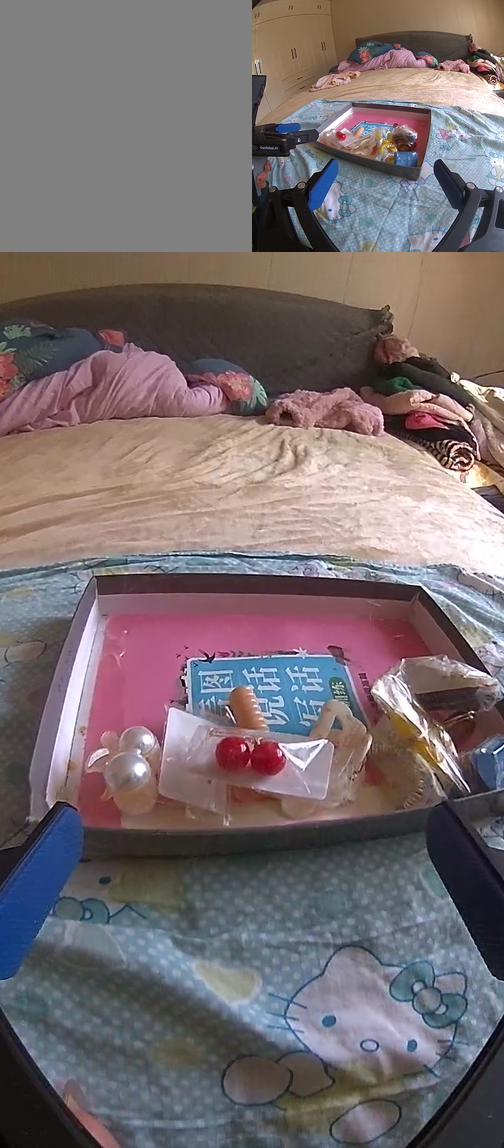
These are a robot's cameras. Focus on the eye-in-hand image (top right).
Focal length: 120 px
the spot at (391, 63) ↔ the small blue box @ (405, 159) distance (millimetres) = 1419
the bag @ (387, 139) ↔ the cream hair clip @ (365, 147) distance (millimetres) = 54
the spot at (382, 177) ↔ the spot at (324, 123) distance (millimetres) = 251
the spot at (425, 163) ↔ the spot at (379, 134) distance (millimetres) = 118
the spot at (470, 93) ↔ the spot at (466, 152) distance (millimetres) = 532
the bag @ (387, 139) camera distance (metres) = 0.250
